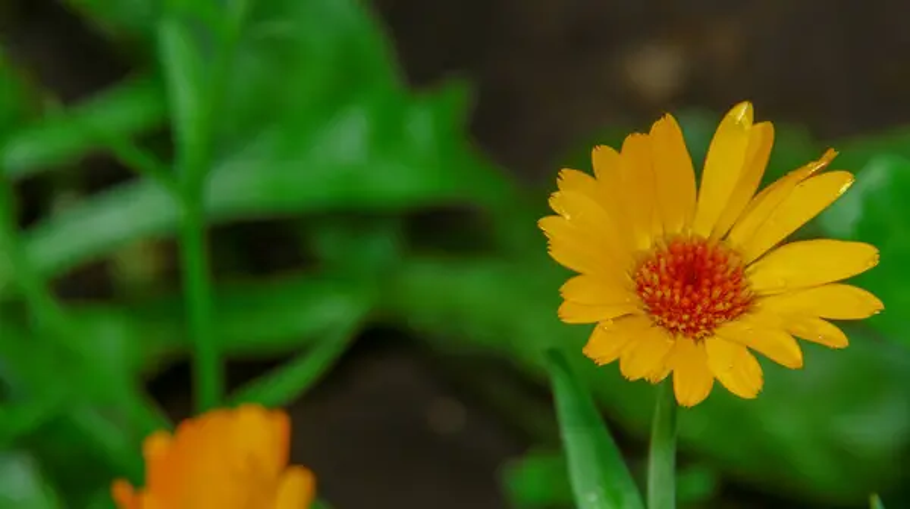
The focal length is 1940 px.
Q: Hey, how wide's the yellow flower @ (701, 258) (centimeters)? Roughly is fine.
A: 5 cm
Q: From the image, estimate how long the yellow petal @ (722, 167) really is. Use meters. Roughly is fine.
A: 0.02 m
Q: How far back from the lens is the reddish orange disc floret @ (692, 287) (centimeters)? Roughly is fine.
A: 27 cm
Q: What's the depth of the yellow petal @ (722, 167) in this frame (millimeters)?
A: 272 mm
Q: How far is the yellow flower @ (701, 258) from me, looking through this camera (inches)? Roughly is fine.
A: 11 in
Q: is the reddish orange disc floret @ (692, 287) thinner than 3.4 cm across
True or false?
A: true
